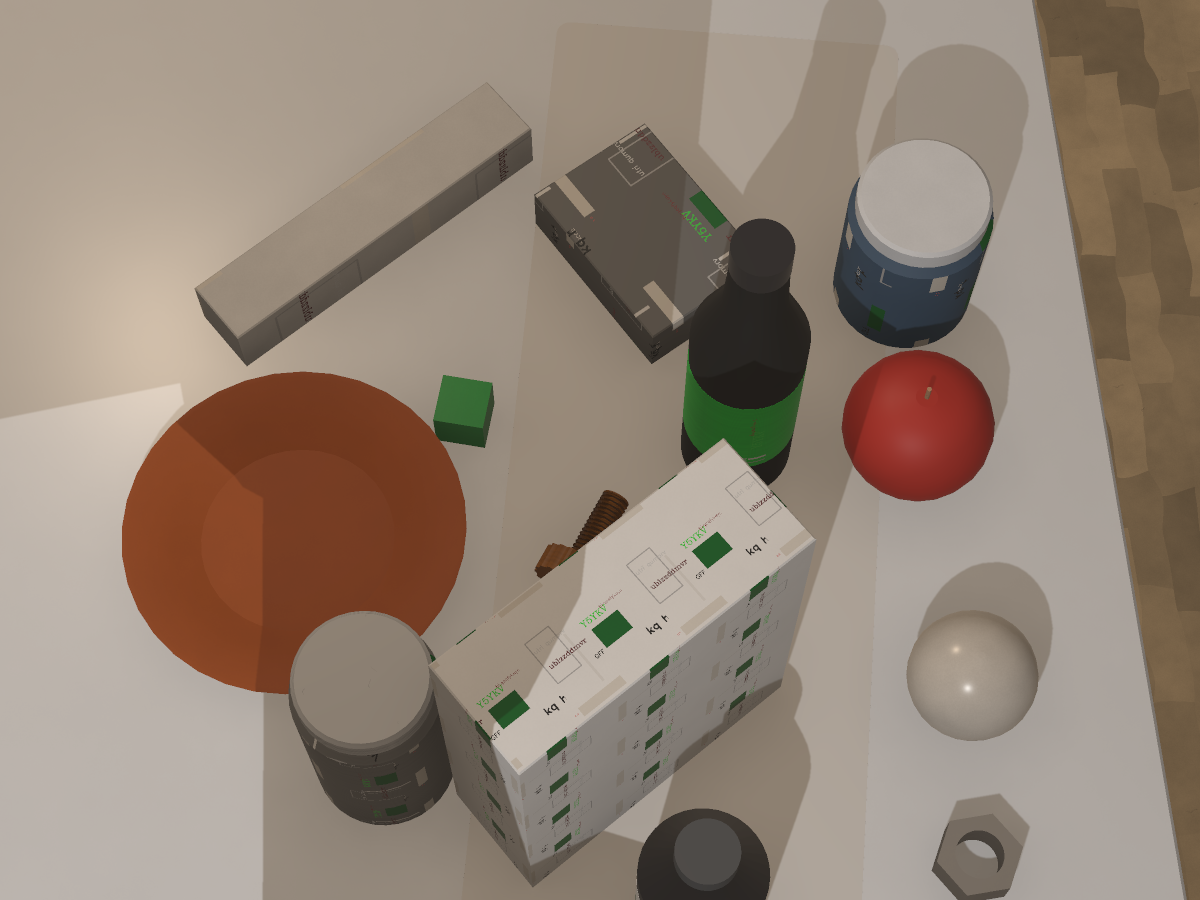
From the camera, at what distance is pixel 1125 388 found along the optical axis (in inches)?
78.66

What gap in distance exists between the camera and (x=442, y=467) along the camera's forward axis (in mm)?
1254

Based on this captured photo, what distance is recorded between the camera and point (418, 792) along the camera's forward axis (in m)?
1.156

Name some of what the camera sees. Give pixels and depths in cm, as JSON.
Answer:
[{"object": "block", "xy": [464, 411], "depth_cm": 125.8}, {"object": "box", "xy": [365, 223], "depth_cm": 129.1}]

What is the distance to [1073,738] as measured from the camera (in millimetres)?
1215

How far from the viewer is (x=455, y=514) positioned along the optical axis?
4.080ft

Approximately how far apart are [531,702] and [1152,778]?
1.267 ft

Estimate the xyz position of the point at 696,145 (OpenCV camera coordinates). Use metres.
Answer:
(0.056, -0.176, 1.352)

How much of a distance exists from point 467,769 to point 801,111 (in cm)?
46.8

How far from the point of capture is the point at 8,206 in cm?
133.7

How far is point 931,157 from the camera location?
122.3cm

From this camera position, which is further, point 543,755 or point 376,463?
point 376,463

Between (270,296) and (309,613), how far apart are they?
0.176 metres

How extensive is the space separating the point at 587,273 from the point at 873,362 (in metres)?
0.167

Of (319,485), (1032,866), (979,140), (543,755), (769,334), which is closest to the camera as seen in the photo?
(543,755)

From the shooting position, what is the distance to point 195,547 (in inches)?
49.24

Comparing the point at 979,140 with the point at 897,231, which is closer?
the point at 897,231

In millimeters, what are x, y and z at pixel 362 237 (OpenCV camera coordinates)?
(-131, -117, 1288)
